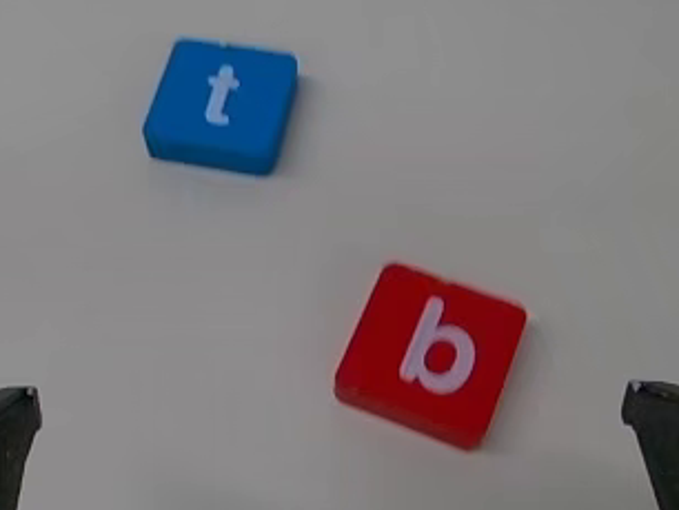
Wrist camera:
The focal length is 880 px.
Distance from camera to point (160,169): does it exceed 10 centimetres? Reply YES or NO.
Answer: YES
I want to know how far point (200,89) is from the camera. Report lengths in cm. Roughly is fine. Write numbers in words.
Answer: twenty-four centimetres
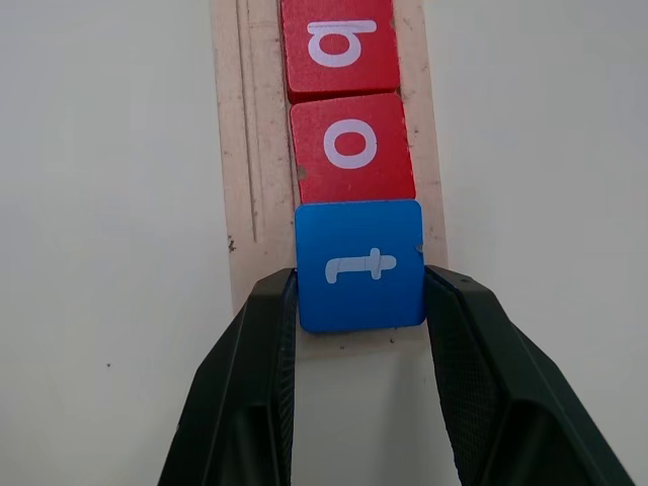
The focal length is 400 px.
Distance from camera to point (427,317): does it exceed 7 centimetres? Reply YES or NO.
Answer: YES
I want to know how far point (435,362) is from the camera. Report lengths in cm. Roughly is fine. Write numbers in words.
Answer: nine centimetres
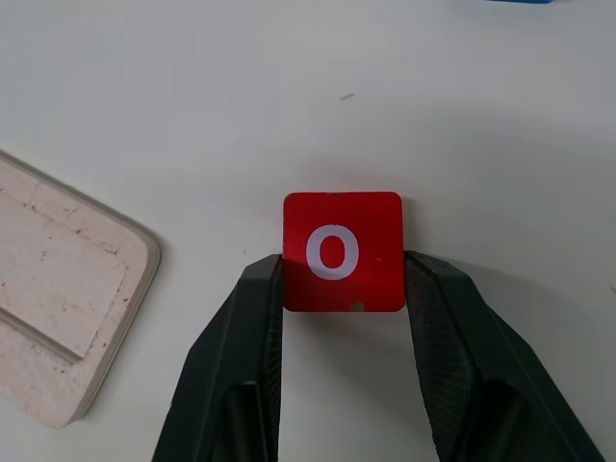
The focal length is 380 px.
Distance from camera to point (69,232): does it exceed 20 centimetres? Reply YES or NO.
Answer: NO
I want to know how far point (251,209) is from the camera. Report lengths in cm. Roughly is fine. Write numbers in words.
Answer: eleven centimetres
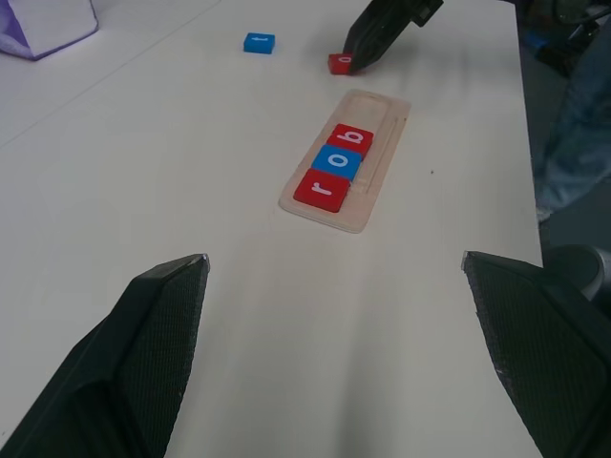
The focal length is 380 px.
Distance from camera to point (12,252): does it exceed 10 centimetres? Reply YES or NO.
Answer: YES
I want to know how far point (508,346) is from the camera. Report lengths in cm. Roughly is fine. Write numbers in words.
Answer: eight centimetres
